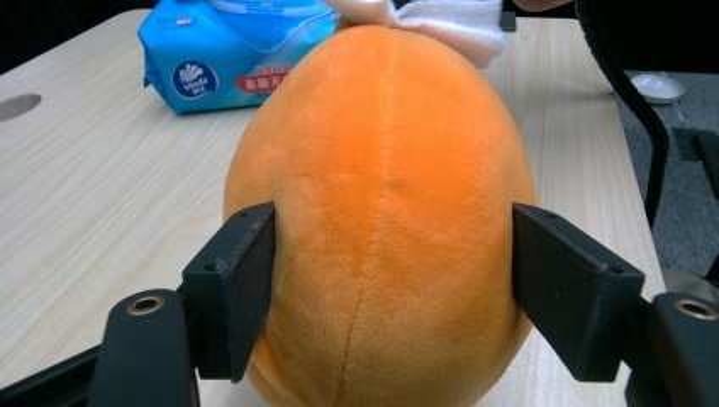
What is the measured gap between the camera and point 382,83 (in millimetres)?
89

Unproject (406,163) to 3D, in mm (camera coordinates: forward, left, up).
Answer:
(82, -10, 9)

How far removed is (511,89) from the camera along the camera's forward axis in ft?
0.952

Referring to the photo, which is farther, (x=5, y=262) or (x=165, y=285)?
(x=5, y=262)

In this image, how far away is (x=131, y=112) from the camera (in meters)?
0.320

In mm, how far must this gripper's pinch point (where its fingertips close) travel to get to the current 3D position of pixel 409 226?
34

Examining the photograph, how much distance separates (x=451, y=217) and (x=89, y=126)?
347 millimetres

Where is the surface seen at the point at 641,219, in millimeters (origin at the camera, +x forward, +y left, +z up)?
(194, -150, -8)

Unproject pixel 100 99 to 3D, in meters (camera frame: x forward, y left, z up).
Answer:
(0.342, 0.242, 0.098)

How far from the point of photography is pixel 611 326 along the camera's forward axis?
6.6 cm

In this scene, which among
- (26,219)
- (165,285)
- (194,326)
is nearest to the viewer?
(194,326)

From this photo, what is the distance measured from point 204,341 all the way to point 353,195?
41mm

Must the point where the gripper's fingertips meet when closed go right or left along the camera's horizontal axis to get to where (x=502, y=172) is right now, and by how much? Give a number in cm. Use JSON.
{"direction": "right", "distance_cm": 2.5}

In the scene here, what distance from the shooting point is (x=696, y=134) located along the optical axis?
1.147m

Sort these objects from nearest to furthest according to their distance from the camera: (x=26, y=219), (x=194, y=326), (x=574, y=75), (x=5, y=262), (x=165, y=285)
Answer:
1. (x=194, y=326)
2. (x=165, y=285)
3. (x=5, y=262)
4. (x=26, y=219)
5. (x=574, y=75)

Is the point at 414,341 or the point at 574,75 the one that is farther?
the point at 574,75

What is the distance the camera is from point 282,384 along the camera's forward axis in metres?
0.086

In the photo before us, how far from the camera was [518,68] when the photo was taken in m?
0.310

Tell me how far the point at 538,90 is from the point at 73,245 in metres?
0.337

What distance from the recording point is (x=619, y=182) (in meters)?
0.213

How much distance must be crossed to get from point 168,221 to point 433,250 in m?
0.197

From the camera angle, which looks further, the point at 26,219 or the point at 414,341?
the point at 26,219

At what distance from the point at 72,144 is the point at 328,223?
31.2 centimetres

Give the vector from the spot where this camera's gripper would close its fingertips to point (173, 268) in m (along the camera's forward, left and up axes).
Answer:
(0.086, 0.111, -0.028)

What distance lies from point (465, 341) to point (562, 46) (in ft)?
1.117

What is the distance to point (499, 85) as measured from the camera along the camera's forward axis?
294 millimetres

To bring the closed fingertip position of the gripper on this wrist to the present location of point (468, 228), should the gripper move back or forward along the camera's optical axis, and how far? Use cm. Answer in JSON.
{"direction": "back", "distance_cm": 3.1}
